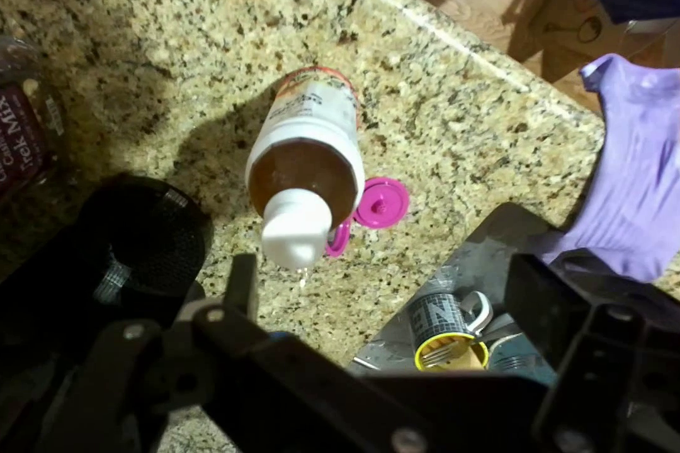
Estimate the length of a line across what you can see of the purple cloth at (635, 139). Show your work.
True span ≈ 18.0 cm
Edges: (607, 267), (652, 68)
Span in the image = √((652 - 607)² + (267 - 68)²) = 204 px
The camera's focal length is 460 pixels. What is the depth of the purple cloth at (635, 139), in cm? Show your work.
Depth = focal length · true span / span in the image = 460 · 18.0 / 204 = 40.6 cm
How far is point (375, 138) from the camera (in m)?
0.39
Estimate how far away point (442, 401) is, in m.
0.09
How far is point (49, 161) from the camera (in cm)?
37.9
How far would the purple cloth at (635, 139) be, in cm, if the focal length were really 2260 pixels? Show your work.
Depth = focal length · true span / span in the image = 2260 · 18.0 / 204 = 199.4 cm
